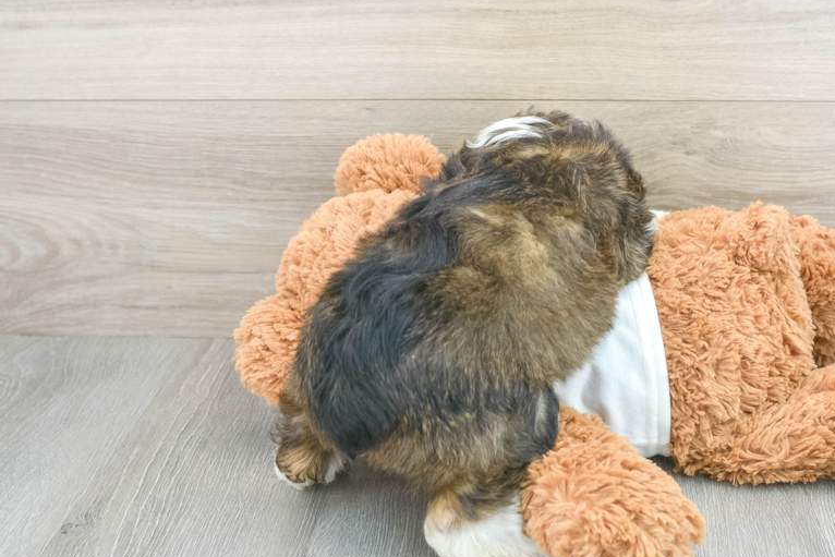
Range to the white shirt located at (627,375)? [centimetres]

about 66.5 centimetres

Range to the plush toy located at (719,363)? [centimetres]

about 67.3 centimetres

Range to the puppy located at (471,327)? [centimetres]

about 58.6 centimetres

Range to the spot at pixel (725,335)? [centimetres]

about 67.5 centimetres

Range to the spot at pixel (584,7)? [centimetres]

about 77.1 centimetres

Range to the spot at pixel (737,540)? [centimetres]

about 64.9 centimetres

